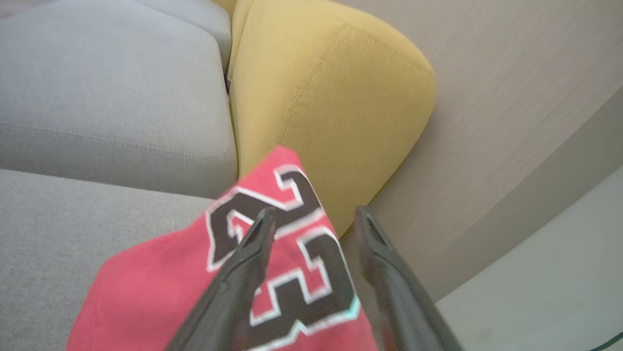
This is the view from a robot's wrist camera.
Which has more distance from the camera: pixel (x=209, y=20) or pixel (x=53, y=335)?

Pixel (x=209, y=20).

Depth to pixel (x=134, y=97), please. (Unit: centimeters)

47.0 cm.

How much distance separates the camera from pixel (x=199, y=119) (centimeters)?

53.8 cm.

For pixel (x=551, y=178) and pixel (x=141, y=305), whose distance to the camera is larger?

Pixel (x=551, y=178).

